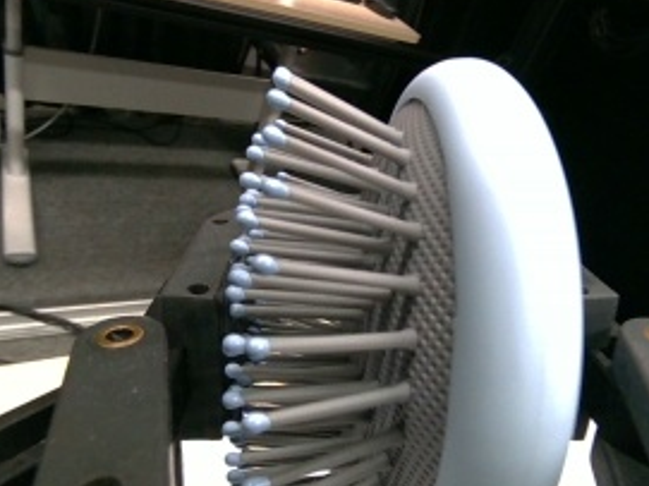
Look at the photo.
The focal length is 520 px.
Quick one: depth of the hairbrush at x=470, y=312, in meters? Roughly 0.067 m
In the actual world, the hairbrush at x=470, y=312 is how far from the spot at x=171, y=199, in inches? Roughly 66.4 in
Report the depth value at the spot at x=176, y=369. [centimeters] Roughly 7.9 cm
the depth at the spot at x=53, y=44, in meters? Roughly 1.459 m
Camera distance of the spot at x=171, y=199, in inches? Roughly 65.7 in
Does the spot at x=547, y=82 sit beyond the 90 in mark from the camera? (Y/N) N
